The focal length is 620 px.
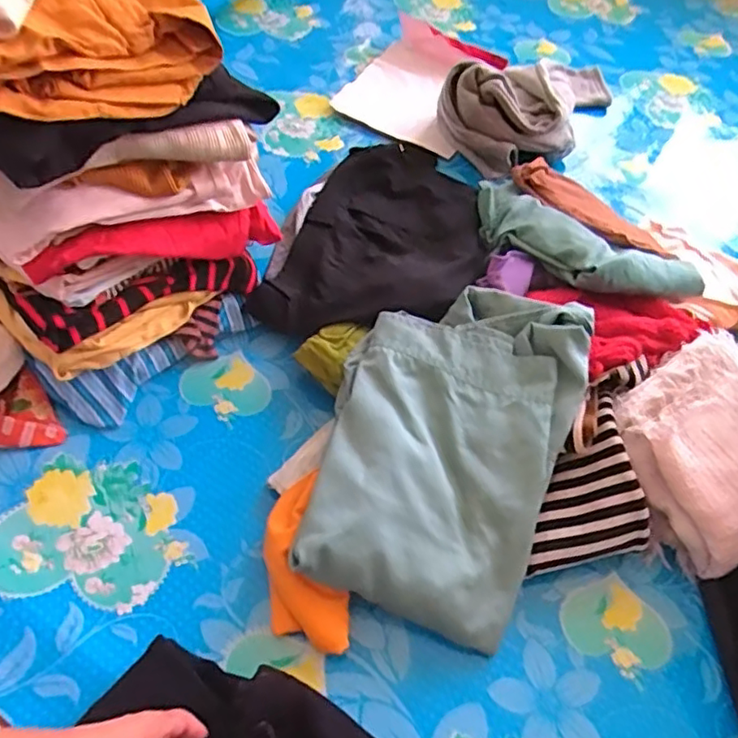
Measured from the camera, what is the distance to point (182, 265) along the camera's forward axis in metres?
0.738

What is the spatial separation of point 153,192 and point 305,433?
314 mm

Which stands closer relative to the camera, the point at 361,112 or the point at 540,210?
the point at 540,210

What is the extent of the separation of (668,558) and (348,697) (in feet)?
1.227

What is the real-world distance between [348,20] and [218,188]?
0.768m

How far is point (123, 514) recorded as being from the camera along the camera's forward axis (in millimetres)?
677

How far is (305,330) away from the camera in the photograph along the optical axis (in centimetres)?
80.1

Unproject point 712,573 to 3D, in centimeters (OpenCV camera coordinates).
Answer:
(35.7, 21.3, 64.2)

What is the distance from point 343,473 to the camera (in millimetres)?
615

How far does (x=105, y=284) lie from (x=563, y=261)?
0.531m

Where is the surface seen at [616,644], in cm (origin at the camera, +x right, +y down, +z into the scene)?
(25.2, 28.0, 62.8)

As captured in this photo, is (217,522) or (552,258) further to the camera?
(552,258)

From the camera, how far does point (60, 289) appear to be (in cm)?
64.1

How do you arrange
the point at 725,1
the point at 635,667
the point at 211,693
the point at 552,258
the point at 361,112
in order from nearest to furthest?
1. the point at 211,693
2. the point at 635,667
3. the point at 552,258
4. the point at 361,112
5. the point at 725,1

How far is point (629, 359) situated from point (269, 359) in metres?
0.437

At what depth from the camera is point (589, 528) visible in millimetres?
633

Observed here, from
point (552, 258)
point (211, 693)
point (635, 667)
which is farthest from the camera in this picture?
point (552, 258)

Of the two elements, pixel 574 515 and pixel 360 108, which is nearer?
pixel 574 515

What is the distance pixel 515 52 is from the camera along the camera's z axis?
1.213m

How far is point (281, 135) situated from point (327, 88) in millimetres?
192

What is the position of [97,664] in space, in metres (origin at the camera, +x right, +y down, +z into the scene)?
(-0.256, 0.278, 0.581)

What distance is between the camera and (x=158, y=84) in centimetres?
56.0

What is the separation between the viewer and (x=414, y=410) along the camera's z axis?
0.656 meters
